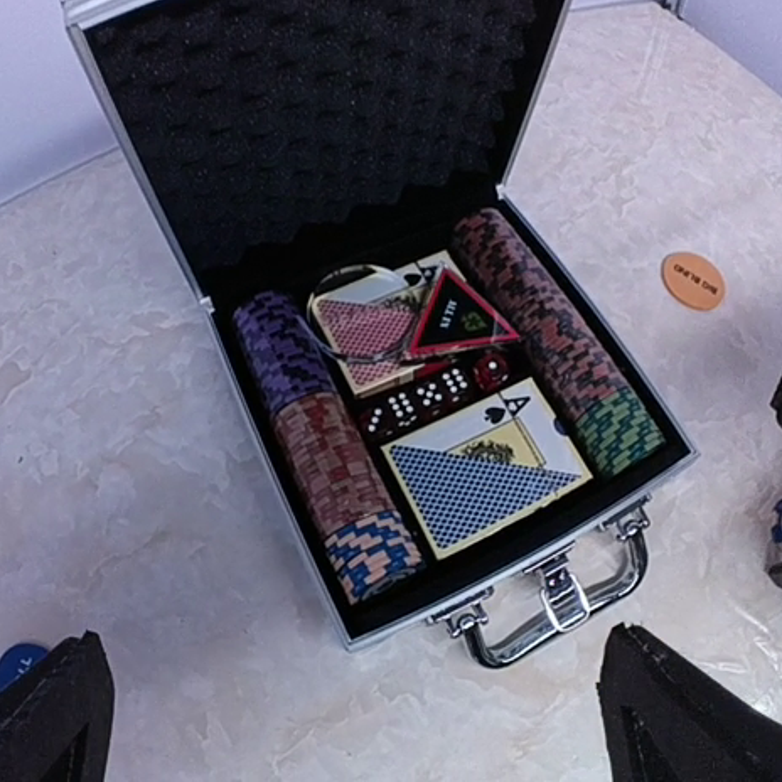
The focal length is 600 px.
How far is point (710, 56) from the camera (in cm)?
50.6
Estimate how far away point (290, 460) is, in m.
0.288
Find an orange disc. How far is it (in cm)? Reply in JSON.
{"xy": [693, 280], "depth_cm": 35.9}
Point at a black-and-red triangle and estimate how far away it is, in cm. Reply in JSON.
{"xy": [457, 319], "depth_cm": 31.8}
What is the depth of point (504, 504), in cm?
27.8
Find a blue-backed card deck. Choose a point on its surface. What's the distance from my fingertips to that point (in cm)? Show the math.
Where the fingertips would meet: pixel (353, 672), depth ≈ 9.4 cm
Blue-backed card deck: pixel (491, 462), depth ≈ 28.8 cm
Forward = object depth − fingertip depth = 28.8 − 9.4 = 19.4 cm
Right of the fingertips ≈ 7.1 cm
Down from the fingertips ≈ -0.9 cm
Total distance = √(forward² + right² + down²) = √(19.4² + 7.1² + (-0.9)²) = 20.7 cm
